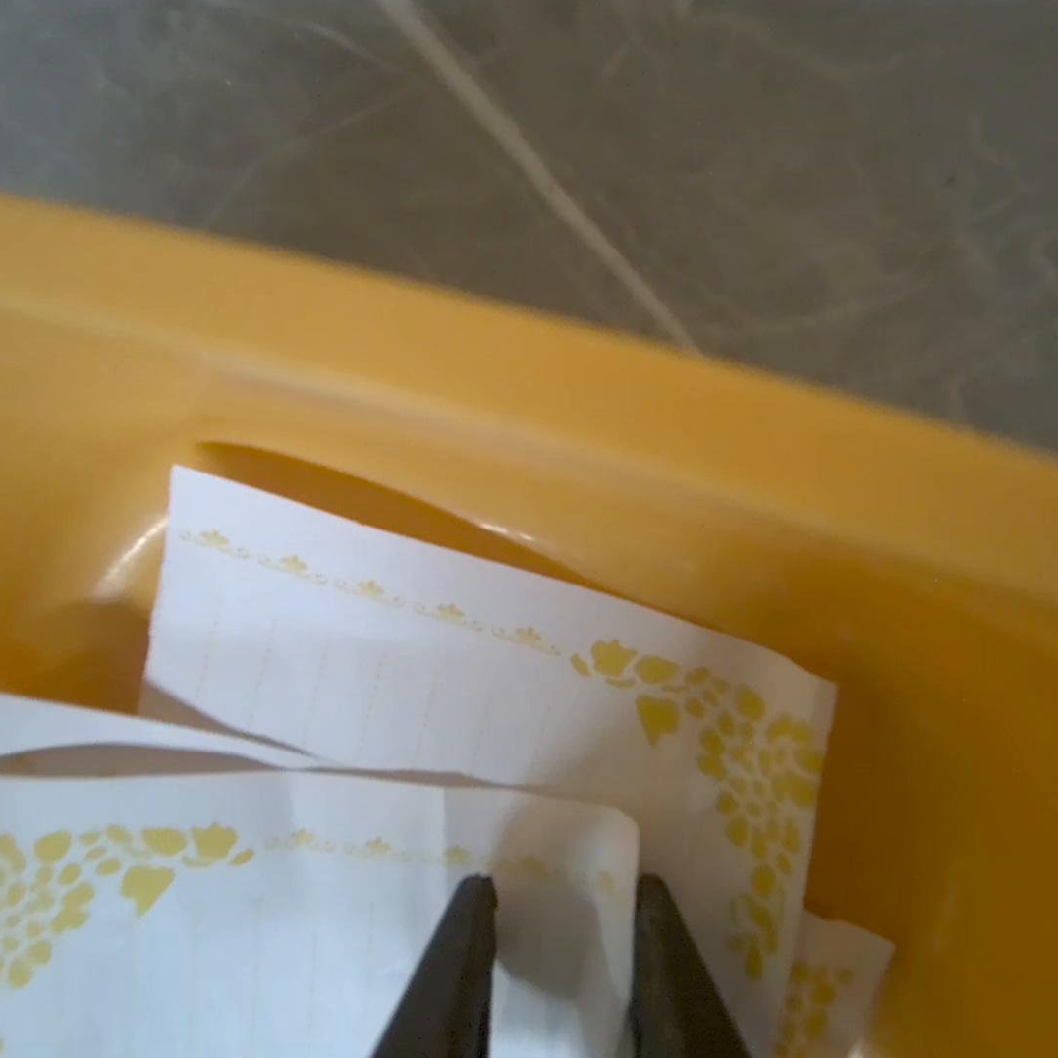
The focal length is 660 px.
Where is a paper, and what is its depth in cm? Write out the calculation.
Position in the image: (344, 640)
Edges: (170, 524), (805, 874)
Apparent span = √((805 − 170)² + (874 − 524)²) = 725 px
True span ≈ 9.5 cm
Distance from the camera = focal length × true span ÷ apparent span = 660 × 9.5 ÷ 725 = 8.6 cm
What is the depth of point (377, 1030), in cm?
8.8
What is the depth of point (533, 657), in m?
0.088
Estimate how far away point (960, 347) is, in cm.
9.3
